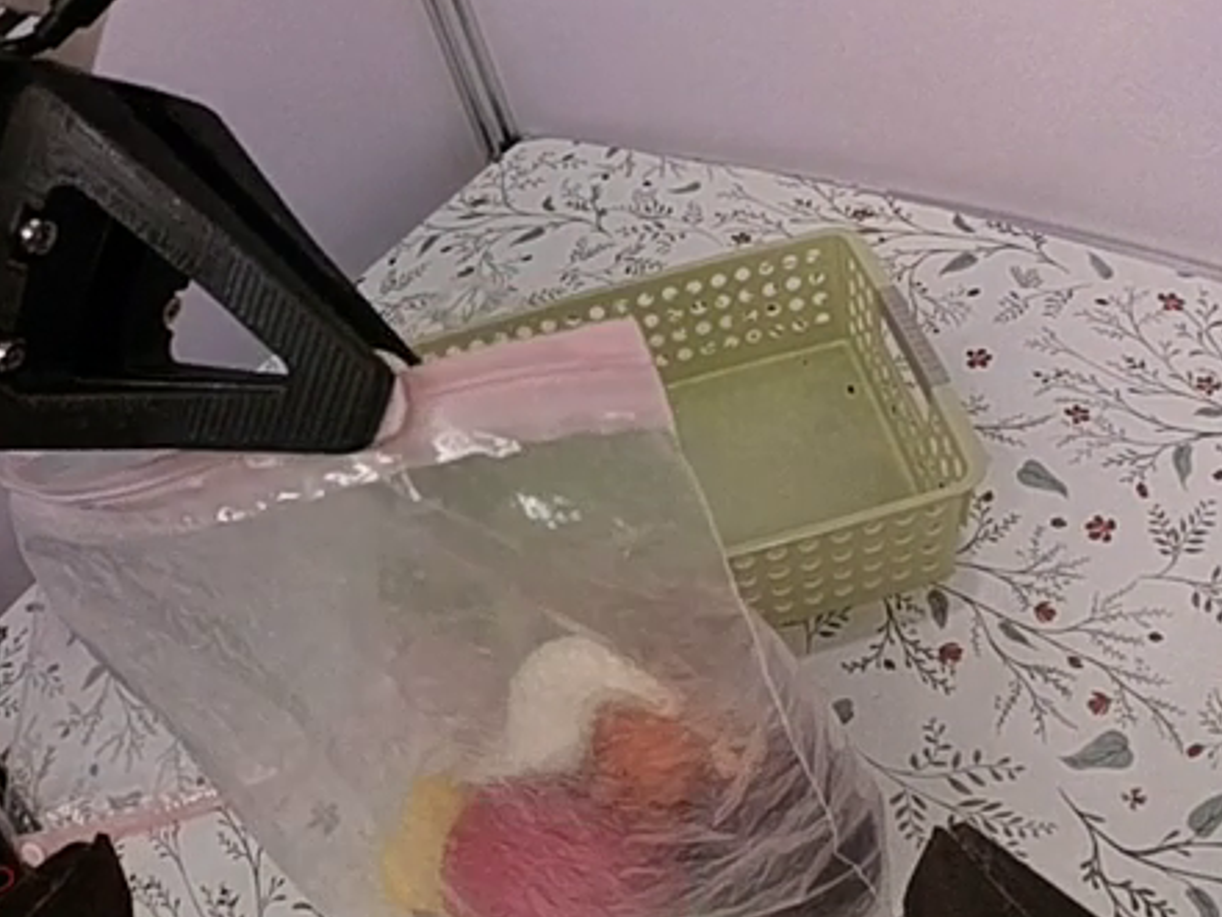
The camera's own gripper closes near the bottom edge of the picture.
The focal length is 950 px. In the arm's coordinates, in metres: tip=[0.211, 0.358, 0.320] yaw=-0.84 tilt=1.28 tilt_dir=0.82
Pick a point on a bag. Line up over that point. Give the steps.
Bag: pixel (511, 561)
Spot straight below the gripper: below the picture
Gap right in the picture: about -0.007 m
Gap up in the picture: about 0.065 m
Picture right, in the arm's axes = (cos(yaw), sin(yaw)) = (cos(-0.84), sin(-0.84)) = (0.667, -0.745)
Picture up, in the arm's axes = (-sin(yaw), cos(yaw)) = (0.745, 0.667)
Move = gap right * picture right + gap up * picture up = -0.007 * (0.667, -0.745) + 0.065 * (0.745, 0.667) = (0.044, 0.049) m
Goal = tip + move = (0.211, 0.358) + (0.044, 0.049) = (0.255, 0.407) m
Distance to move = sqrt(0.044^2 + 0.049^2) = 0.066 m
Lined up before moving (within 0.02 m)? 0.066 >= 0.02, so no
